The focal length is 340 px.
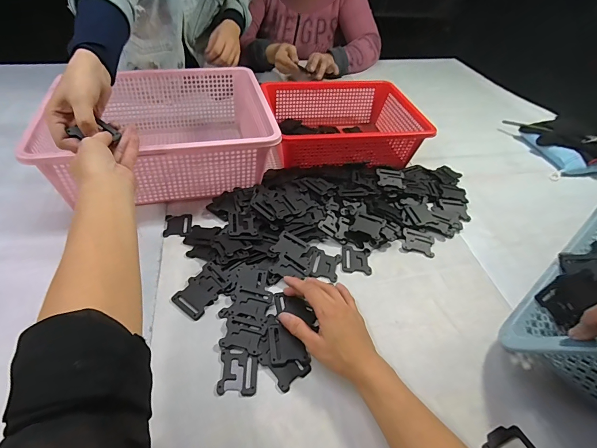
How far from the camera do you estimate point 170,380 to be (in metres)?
0.381

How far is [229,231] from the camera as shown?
0.525 meters

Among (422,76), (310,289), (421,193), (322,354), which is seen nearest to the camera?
(322,354)

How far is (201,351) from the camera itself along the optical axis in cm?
40.9

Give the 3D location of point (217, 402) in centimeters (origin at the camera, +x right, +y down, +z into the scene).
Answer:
(-8.8, 19.4, 37.0)

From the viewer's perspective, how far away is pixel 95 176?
1.055 ft

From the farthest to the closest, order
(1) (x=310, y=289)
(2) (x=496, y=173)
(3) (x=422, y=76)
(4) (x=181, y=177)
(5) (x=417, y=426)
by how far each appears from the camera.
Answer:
(3) (x=422, y=76) → (2) (x=496, y=173) → (4) (x=181, y=177) → (1) (x=310, y=289) → (5) (x=417, y=426)

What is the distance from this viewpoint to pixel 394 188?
638 millimetres

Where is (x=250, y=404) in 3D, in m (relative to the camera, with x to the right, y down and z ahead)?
(-0.053, 0.196, 0.372)

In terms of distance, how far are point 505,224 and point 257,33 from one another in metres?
0.964

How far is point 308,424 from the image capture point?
364 mm

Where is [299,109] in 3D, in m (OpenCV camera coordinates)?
(0.001, -0.274, 0.823)

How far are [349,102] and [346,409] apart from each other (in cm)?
68.8

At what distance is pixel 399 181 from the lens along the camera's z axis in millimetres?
646

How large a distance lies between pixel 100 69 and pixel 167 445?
449 millimetres

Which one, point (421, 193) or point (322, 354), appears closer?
point (322, 354)

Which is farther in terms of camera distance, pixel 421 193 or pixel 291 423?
pixel 421 193

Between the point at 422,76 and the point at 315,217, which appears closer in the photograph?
the point at 315,217

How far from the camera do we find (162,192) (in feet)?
1.920

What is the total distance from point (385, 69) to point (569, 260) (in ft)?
3.027

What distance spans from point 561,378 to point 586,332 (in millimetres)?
122

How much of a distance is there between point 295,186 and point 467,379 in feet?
1.218

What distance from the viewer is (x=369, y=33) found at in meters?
1.153
